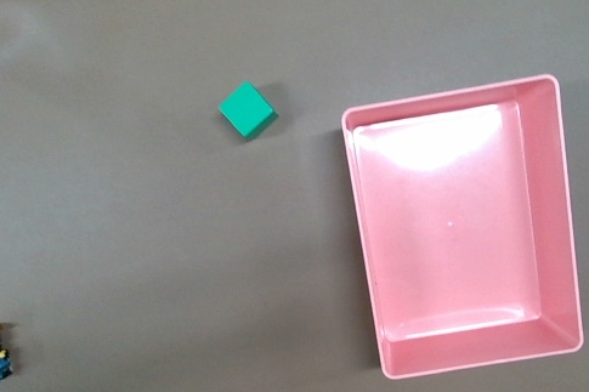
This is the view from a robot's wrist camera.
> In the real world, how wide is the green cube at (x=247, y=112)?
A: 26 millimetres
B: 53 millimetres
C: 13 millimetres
B: 53 millimetres
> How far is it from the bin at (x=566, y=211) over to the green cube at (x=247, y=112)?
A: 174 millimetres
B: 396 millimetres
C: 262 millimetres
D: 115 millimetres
B: 396 millimetres
